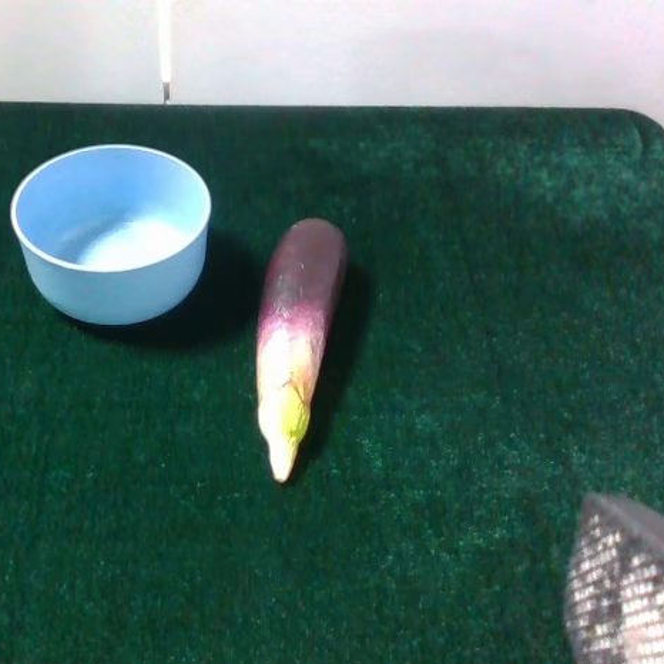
The squat light-blue bowl measures 0.106 m across.
From the look of it, the squat light-blue bowl is 0.547 m from the camera.
